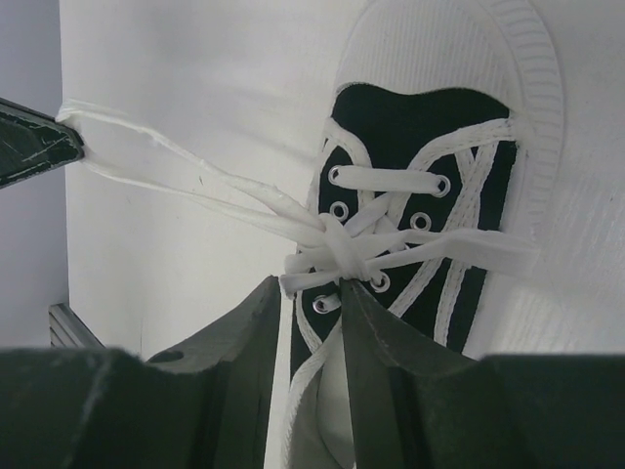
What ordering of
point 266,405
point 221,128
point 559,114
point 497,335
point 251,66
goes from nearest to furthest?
point 266,405, point 559,114, point 497,335, point 251,66, point 221,128

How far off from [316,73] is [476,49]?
0.108 metres

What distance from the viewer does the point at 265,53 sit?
0.242 m

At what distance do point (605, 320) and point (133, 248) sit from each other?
39.5 cm

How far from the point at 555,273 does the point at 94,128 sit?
453mm

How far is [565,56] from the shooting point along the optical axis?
145 mm

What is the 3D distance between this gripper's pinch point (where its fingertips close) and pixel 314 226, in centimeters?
2.3

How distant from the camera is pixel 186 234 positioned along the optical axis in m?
0.330

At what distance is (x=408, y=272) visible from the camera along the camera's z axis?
5.74 inches

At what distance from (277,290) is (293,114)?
0.141 metres

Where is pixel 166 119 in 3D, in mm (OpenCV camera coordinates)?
(-126, -102, 323)

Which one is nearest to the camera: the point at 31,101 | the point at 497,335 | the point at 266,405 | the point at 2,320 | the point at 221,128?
the point at 266,405

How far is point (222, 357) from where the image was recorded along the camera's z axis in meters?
0.072

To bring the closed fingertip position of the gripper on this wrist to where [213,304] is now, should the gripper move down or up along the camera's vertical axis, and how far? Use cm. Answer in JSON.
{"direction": "down", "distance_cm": 3.7}

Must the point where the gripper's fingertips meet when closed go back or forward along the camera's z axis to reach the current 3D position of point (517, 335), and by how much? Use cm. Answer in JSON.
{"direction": "forward", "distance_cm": 2.1}

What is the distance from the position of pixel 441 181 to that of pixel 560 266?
0.065 metres

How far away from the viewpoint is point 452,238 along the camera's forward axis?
0.140 meters

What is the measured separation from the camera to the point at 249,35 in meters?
0.248

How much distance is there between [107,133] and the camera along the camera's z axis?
15.66 inches

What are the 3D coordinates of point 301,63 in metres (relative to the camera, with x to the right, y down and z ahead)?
(-0.007, -0.104, 0.225)

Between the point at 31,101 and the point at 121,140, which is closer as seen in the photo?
the point at 121,140

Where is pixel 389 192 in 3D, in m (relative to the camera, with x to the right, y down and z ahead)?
(0.029, -0.018, 0.148)

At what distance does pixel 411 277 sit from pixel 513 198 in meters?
0.046

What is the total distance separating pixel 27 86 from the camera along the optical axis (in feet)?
1.553

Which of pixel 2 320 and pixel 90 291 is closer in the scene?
pixel 90 291

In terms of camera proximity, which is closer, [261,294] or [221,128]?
[261,294]

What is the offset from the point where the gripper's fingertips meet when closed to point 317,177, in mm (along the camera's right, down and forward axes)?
(3, -45, 19)
